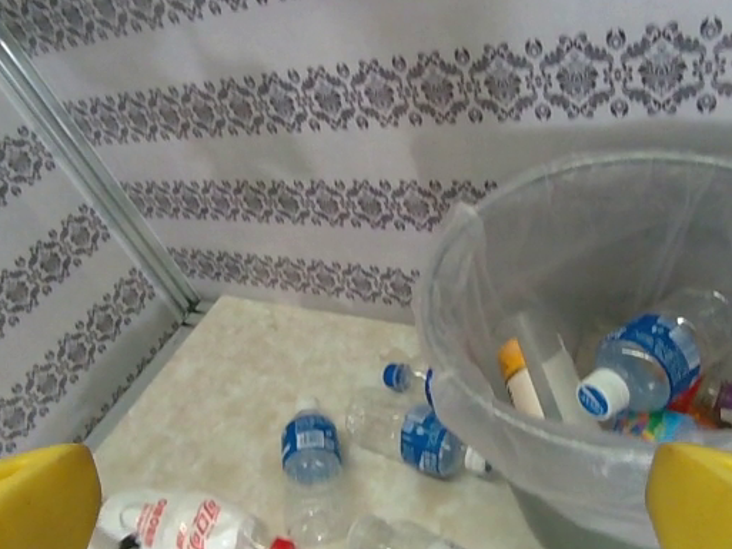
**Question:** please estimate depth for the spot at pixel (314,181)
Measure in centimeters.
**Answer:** About 65.2 centimeters

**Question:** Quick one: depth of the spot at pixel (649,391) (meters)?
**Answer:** About 0.403 meters

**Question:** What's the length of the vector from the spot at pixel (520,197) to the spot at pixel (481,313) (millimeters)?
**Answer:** About 99 millimeters

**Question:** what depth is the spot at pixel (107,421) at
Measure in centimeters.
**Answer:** About 85.0 centimeters

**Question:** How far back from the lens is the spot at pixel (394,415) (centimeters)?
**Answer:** About 61.2 centimeters

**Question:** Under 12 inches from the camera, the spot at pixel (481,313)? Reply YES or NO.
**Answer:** NO

